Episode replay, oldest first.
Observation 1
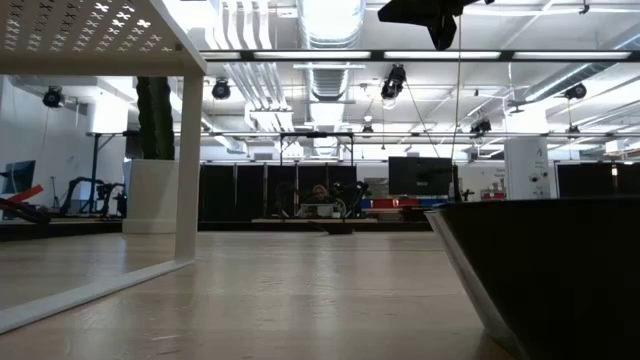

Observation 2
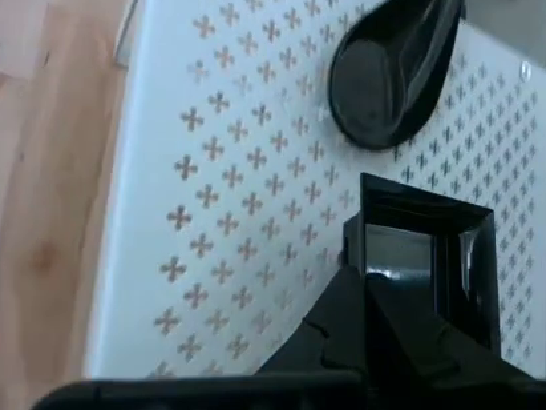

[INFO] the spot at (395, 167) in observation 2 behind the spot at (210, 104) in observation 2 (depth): 3.5 cm
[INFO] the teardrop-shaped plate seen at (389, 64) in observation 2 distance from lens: 16.6 cm
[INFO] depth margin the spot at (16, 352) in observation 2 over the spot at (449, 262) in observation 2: 11.4 cm
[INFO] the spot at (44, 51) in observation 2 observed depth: 26.7 cm
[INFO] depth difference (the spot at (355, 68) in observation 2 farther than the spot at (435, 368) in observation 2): 10.5 cm
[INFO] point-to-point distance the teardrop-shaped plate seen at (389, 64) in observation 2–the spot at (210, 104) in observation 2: 7.2 cm
